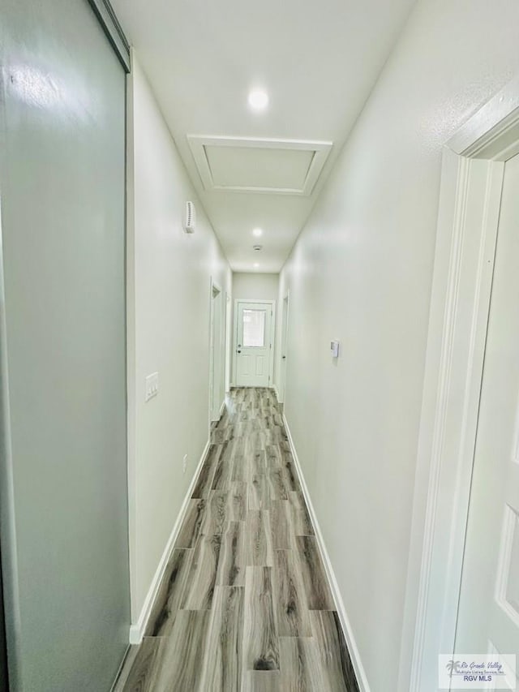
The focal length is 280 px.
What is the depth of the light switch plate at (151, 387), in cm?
140.3
